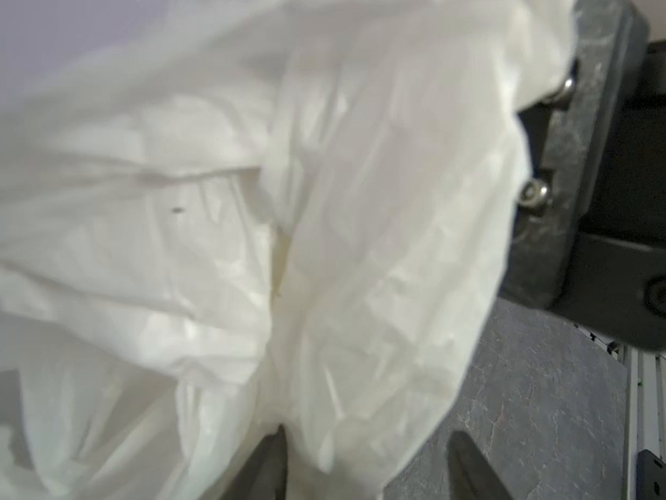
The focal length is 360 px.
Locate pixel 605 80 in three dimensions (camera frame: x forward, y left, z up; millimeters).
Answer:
(69, -55, 32)

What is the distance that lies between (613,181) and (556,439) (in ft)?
1.359

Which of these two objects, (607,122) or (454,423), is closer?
(607,122)

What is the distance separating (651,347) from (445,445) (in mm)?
316

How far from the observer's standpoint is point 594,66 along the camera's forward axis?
0.227ft

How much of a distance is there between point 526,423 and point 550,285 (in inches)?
15.35

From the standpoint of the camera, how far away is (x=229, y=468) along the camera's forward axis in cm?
11.1

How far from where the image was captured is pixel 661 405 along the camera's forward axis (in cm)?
47.7

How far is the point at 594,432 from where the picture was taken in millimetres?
409

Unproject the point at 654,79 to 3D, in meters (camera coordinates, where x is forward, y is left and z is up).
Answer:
(0.077, -0.073, 0.036)

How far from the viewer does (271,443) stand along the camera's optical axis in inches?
3.40

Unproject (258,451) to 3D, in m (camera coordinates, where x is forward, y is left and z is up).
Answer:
(0.084, 0.016, -0.043)

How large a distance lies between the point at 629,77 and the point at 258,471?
111 millimetres

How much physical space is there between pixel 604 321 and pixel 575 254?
0.014 metres

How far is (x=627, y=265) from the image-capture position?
0.070 m

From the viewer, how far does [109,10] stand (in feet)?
1.456

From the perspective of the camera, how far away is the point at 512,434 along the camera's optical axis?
0.371m

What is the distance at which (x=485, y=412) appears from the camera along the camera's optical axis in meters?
0.379

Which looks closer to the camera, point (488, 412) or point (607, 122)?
point (607, 122)
